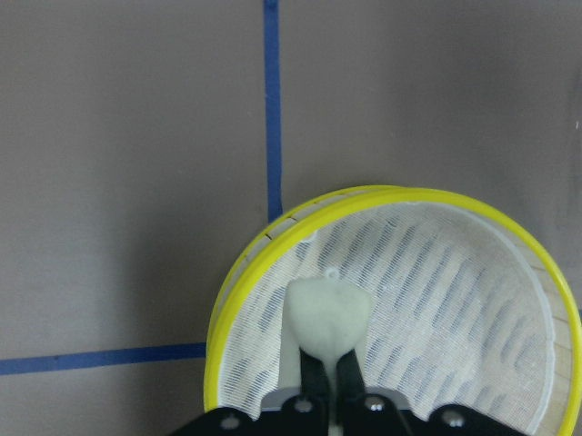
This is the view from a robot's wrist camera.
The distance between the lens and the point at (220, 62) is 26.8 cm.
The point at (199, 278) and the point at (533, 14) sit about 29.5 cm from each other.
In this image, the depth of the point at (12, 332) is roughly 26.2 cm.
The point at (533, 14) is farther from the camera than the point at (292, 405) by 18.1 cm.
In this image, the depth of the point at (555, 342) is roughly 26.0 cm.
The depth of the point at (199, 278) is 27.5 cm.
